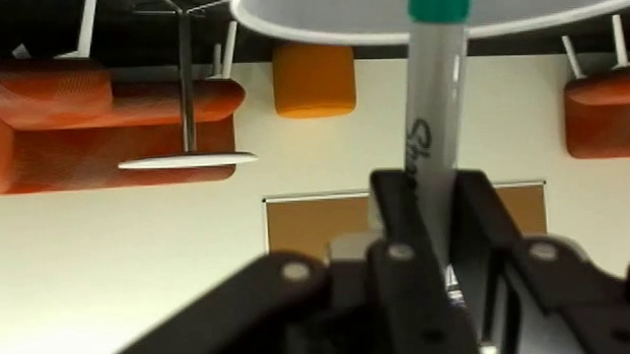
> Distance between pixel (71, 137) and pixel (436, 112) please
Use m.
A string stretched from pixel (71, 137) to pixel (436, 112) would measure 3.99 metres.
> Distance between pixel (519, 58) and the pen at pixel (436, 95) please
Use m.
A string stretched from pixel (519, 58) to the pen at pixel (436, 95) would measure 4.85 metres.
> Distance between pixel (275, 64) and pixel (18, 185) please
Use m.
A string stretched from pixel (275, 64) to pixel (18, 185) would measure 1.56 metres.
> Distance between pixel (608, 237) and pixel (470, 82) please
Use m.
A string stretched from pixel (608, 237) to pixel (470, 82) would measure 1.33 metres.
> Is the pen at pixel (436, 95) located more distant from the camera compared to pixel (18, 185)? (yes/no)
No
